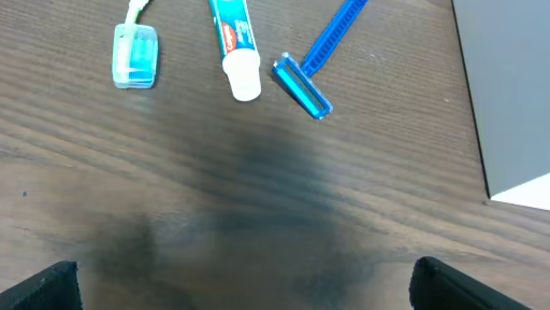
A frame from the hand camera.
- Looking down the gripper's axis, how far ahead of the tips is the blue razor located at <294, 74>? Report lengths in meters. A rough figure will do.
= 0.14
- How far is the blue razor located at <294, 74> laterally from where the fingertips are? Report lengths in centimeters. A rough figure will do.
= 3 right
